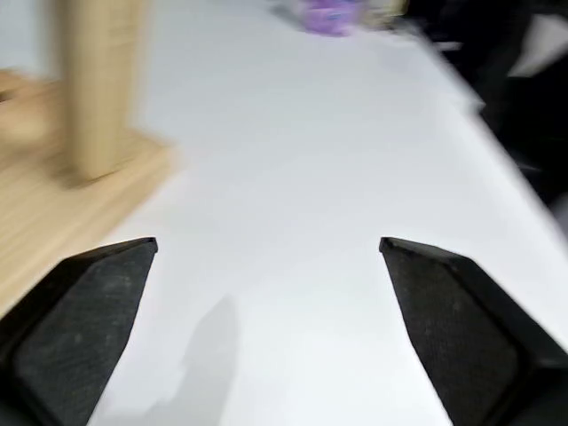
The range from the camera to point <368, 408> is 5.6 in.
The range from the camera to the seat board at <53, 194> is 6.3 in.
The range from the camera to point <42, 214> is 5.9 in.
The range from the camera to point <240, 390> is 5.2 in.
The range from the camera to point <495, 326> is 2.1 in.
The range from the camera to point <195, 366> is 5.3 in.
